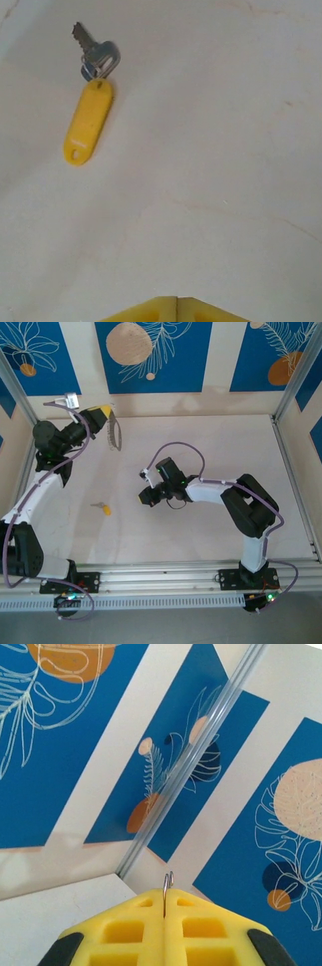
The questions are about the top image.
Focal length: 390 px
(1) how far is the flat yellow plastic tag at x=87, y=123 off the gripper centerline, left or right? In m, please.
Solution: left 0.048
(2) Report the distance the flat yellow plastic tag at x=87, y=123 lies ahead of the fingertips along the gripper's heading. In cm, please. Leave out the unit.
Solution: 12.8
